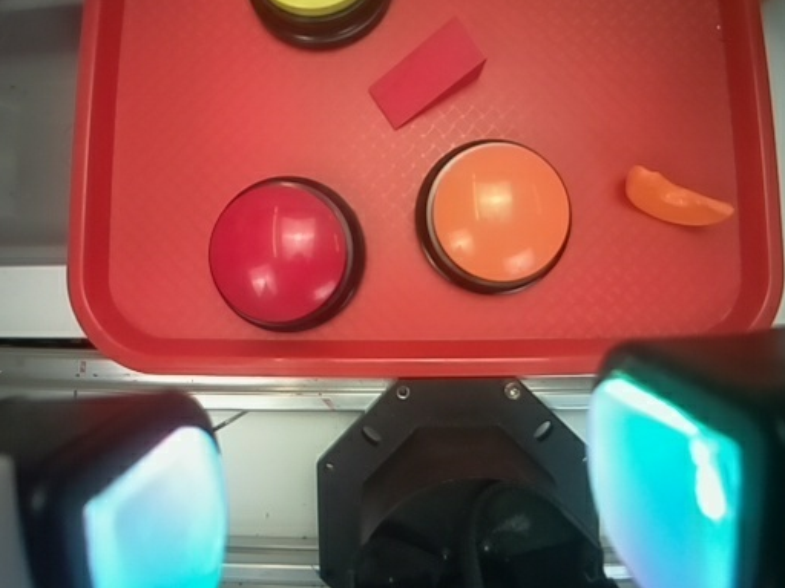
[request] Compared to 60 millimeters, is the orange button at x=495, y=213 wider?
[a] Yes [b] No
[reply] a
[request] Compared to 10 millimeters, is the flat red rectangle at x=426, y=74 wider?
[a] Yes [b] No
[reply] a
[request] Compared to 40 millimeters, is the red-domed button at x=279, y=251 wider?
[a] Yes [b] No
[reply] a
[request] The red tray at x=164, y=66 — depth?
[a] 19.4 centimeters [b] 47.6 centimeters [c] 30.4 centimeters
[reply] c
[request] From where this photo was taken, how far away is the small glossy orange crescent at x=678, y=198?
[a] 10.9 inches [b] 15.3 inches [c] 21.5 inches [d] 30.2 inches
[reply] a
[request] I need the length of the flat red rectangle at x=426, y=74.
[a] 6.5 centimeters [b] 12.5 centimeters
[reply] a
